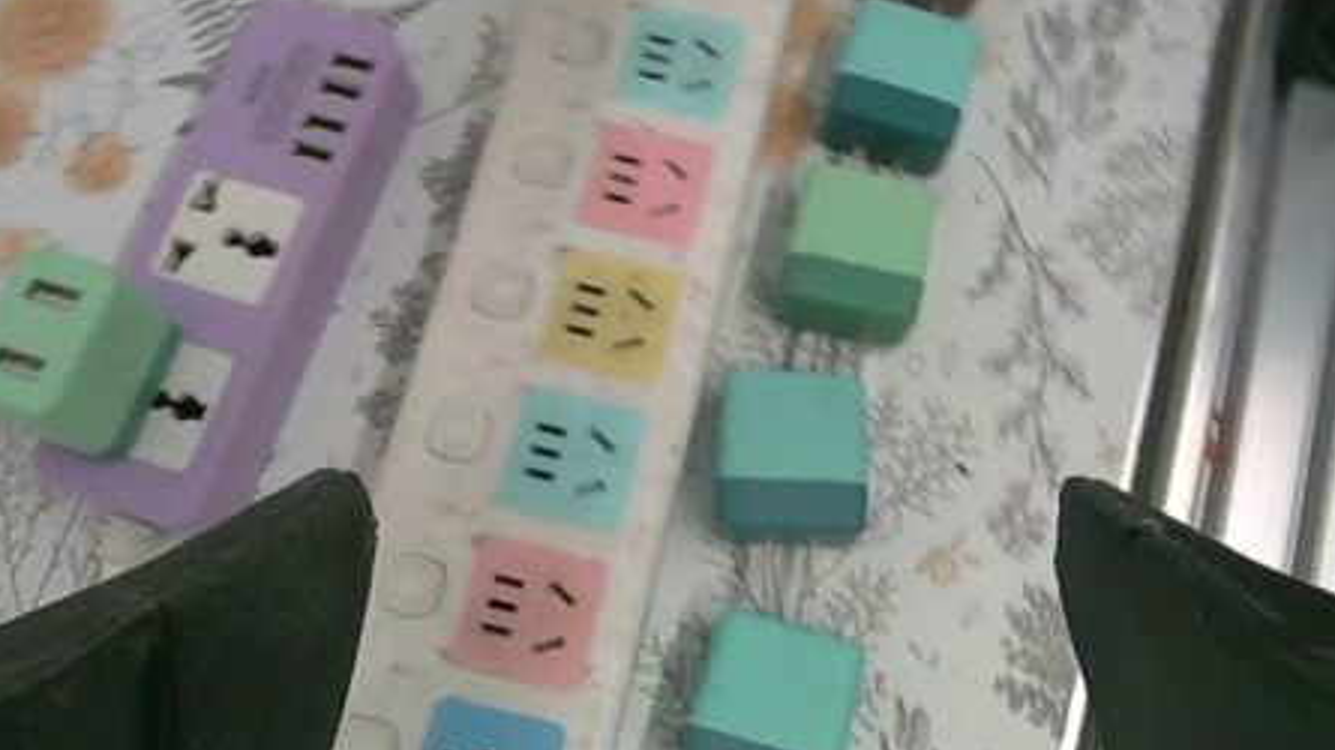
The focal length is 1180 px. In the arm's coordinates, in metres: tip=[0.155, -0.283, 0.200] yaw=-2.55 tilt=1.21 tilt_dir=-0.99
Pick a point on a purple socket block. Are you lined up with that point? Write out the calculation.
Purple socket block: pixel (307, 115)
Spot straight below the gripper: (692, 647)
Offset right in the image ≈ -0.114 m
Offset up in the image ≈ 0.148 m
Image right, in the arm's axes = (cos(yaw), sin(yaw)) = (cos(-2.55), sin(-2.55)) = (-0.830, -0.558)
Image up, in the arm's axes = (-sin(yaw), cos(yaw)) = (0.558, -0.830)
Move = offset right · image right + offset up · image up = -0.114 · (-0.830, -0.558) + 0.148 · (0.558, -0.830) = (0.177, -0.059) m
Goal = tip + move = (0.155, -0.283) + (0.177, -0.059) = (0.332, -0.342) m
Distance to move = √(0.177² + (-0.059)²) = 0.187 m
Lined up (within 0.02 m)? 0.187 ≥ 0.02, so no
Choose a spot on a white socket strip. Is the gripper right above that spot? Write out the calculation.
White socket strip: pixel (535, 460)
Spot straight below the gripper: (692, 647)
Offset right in the image ≈ -0.043 m
Offset up in the image ≈ 0.046 m
Image right, in the arm's axes = (cos(yaw), sin(yaw)) = (cos(-2.55), sin(-2.55)) = (-0.830, -0.558)
Image up, in the arm's axes = (-sin(yaw), cos(yaw)) = (0.558, -0.830)
Move = offset right · image right + offset up · image up = -0.043 · (-0.830, -0.558) + 0.046 · (0.558, -0.830) = (0.061, -0.014) m
Goal = tip + move = (0.155, -0.283) + (0.061, -0.014) = (0.216, -0.297) m
Distance to move = √(0.061² + (-0.014)²) = 0.063 m
Lined up (within 0.02 m)? 0.063 ≥ 0.02, so no
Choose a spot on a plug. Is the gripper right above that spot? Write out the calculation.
Plug: pixel (73, 346)
Spot straight below the gripper: (692, 647)
Offset right in the image ≈ -0.146 m
Offset up in the image ≈ 0.059 m
Image right, in the arm's axes = (cos(yaw), sin(yaw)) = (cos(-2.55), sin(-2.55)) = (-0.830, -0.558)
Image up, in the arm's axes = (-sin(yaw), cos(yaw)) = (0.558, -0.830)
Move = offset right · image right + offset up · image up = -0.146 · (-0.830, -0.558) + 0.059 · (0.558, -0.830) = (0.154, 0.032) m
Goal = tip + move = (0.155, -0.283) + (0.154, 0.032) = (0.309, -0.251) m
Distance to move = √(0.154² + 0.032²) = 0.157 m
Lined up (within 0.02 m)? 0.157 ≥ 0.02, so no
